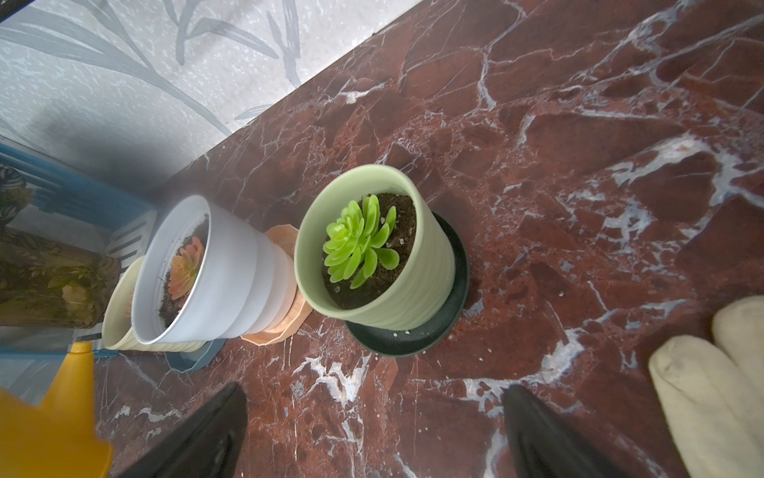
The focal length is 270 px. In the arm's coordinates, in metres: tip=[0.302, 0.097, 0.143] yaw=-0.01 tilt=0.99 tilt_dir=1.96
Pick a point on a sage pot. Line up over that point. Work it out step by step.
Sage pot: at (412, 285)
Going straight down, the gripper lands at: (467, 381)
Offset right in the image ≈ -0.006 m
Offset up in the image ≈ 0.050 m
Image right, in the arm's axes = (cos(yaw), sin(yaw)) = (cos(-0.01), sin(-0.01)) = (1.000, -0.010)
Image up, in the arm's axes = (-sin(yaw), cos(yaw)) = (0.010, 1.000)
Move = offset right × image right + offset up × image up = -0.006 × (1.000, -0.010) + 0.050 × (0.010, 1.000) = (-0.005, 0.050) m
New position = tip + move = (0.302, 0.097) + (-0.005, 0.050) = (0.297, 0.147) m
Distance to move = √((-0.005)² + 0.050²) = 0.050 m
Lined up before moving (within 0.02 m)? 0.050 ≥ 0.02, so no
